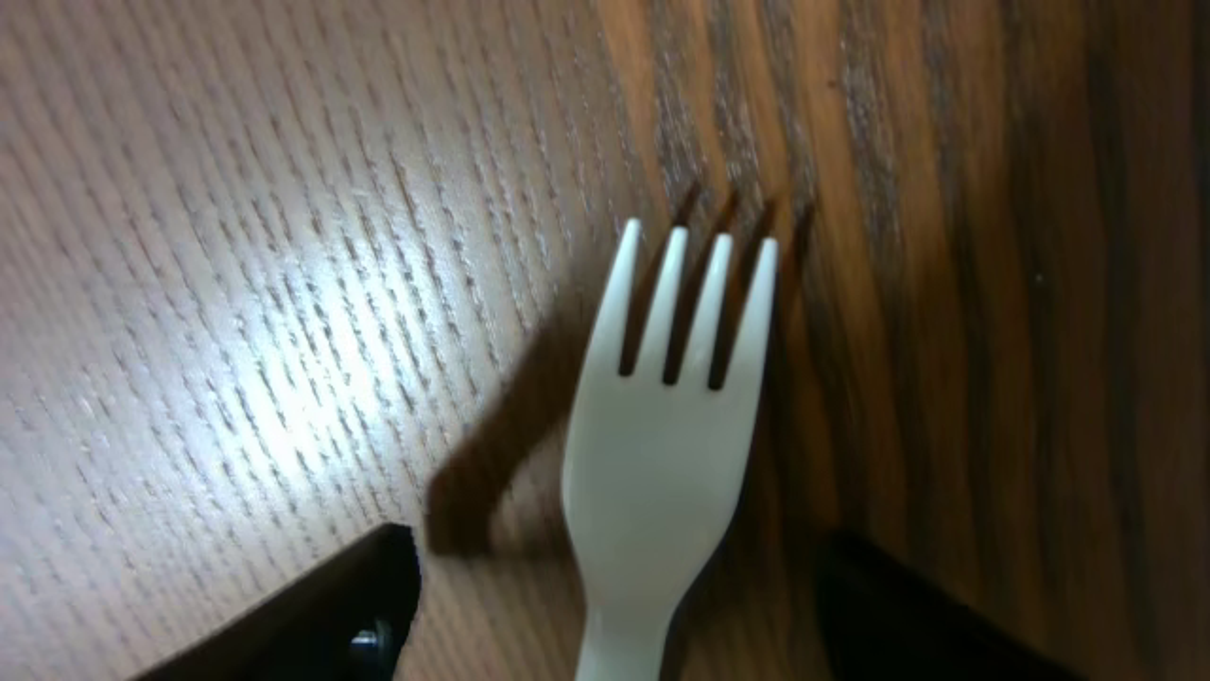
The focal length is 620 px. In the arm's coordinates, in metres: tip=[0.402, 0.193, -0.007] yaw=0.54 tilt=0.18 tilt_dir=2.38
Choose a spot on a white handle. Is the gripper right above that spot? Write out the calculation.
White handle: at (624, 642)
Going straight down, the gripper lands at: (603, 557)
Gap right in the image ≈ 0.004 m
Gap up in the image ≈ -0.016 m
Image right, in the arm's axes = (cos(yaw), sin(yaw)) = (cos(0.54), sin(0.54)) = (0.858, 0.514)
Image up, in the arm's axes = (-sin(yaw), cos(yaw)) = (-0.514, 0.858)
Move = gap right × image right + gap up × image up = 0.004 × (0.858, 0.514) + (-0.016) × (-0.514, 0.858) = (0.012, -0.012) m
New position = tip + move = (0.402, 0.193) + (0.012, -0.012) = (0.414, 0.181) m
Length of the move = √(0.012² + (-0.012)²) = 0.017 m
Lined up (within 0.02 m)? 0.017 < 0.02, so yes
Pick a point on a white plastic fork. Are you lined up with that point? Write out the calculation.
White plastic fork: at (656, 436)
Going straight down, the gripper lands at: (603, 557)
Gap right in the image ≈ 0.009 m
Gap up in the image ≈ 0.020 m
Image right, in the arm's axes = (cos(yaw), sin(yaw)) = (cos(0.54), sin(0.54)) = (0.858, 0.514)
Image up, in the arm's axes = (-sin(yaw), cos(yaw)) = (-0.514, 0.858)
Move = gap right × image right + gap up × image up = 0.009 × (0.858, 0.514) + 0.020 × (-0.514, 0.858) = (-0.003, 0.022) m
New position = tip + move = (0.402, 0.193) + (-0.003, 0.022) = (0.399, 0.215) m
Length of the move = √((-0.003)² + 0.022²) = 0.022 m
Lined up (within 0.02 m)? 0.022 ≥ 0.02, so no
